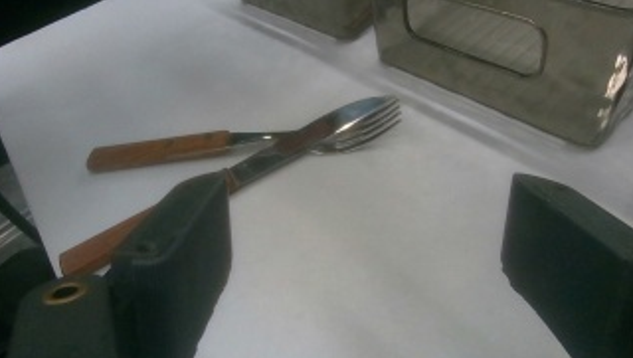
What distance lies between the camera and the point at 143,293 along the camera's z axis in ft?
0.224

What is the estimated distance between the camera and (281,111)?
283mm

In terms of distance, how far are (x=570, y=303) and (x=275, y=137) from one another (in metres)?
0.204

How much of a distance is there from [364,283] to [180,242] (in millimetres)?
131

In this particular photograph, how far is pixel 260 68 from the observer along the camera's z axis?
323 millimetres

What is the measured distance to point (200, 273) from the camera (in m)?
0.082

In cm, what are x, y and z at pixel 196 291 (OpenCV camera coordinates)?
(-2.2, 2.1, 8.0)

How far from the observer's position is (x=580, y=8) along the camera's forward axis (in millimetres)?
166

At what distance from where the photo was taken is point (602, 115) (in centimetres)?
19.5

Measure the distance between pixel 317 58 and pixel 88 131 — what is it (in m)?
0.176

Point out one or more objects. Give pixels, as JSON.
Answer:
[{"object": "wooden handle", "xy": [119, 238]}]

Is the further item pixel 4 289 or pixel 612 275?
pixel 4 289

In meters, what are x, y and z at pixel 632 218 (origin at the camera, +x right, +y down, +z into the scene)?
(0.137, 0.017, 0.182)

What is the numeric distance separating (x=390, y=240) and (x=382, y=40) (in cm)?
14.0

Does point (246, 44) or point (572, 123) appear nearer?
point (572, 123)

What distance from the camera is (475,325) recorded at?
0.554ft

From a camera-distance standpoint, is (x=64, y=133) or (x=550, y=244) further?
(x=64, y=133)

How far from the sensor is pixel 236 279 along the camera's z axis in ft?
0.678
